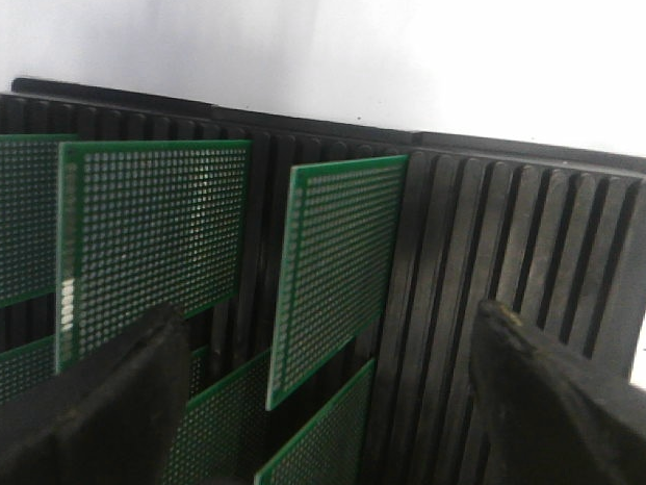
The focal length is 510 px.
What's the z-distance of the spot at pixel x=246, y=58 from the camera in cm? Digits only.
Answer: 21.2
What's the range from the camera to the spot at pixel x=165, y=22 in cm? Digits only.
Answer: 21.4
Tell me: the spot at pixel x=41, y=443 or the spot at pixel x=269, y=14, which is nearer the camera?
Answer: spot at pixel x=41, y=443
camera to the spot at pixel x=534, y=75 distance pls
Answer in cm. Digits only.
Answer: 19.9
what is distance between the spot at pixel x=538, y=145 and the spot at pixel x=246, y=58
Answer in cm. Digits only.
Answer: 12.4
